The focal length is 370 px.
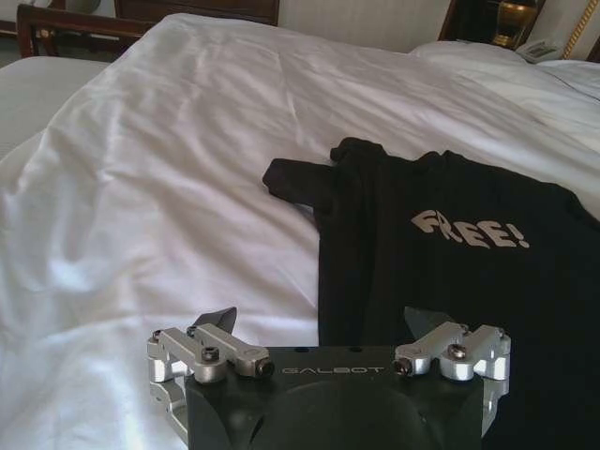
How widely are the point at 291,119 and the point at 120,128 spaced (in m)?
0.29

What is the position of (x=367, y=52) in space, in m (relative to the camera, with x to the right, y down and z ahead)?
(0.249, -0.677, 1.401)

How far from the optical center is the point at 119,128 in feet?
1.81

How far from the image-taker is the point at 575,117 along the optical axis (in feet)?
3.05

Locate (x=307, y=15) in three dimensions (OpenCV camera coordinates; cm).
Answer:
(4.0, -186.7, 319.7)

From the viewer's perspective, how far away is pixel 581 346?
332 mm

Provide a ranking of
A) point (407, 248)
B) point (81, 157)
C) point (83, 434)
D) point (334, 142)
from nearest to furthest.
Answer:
point (83, 434) → point (407, 248) → point (81, 157) → point (334, 142)

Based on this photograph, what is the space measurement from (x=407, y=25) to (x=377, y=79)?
2.85 meters

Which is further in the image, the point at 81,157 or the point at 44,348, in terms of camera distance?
the point at 81,157

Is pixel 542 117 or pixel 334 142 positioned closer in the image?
pixel 334 142

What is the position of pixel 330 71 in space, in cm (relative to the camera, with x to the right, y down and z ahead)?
(7.8, -43.9, 102.2)

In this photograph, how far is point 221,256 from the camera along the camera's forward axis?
0.37 m

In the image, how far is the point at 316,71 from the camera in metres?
1.02

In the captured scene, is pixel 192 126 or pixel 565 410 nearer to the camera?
pixel 565 410

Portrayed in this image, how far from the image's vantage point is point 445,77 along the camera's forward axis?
1.25 meters

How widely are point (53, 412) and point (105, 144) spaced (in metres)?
0.38

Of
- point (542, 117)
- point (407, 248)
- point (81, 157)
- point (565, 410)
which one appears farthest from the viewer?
point (542, 117)

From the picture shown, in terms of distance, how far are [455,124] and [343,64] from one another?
0.46m

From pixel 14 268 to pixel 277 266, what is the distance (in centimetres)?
23.6

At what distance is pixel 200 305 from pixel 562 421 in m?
0.29

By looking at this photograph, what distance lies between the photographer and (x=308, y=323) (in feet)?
1.05

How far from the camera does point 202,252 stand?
1.200 ft

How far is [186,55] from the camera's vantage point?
0.98 meters
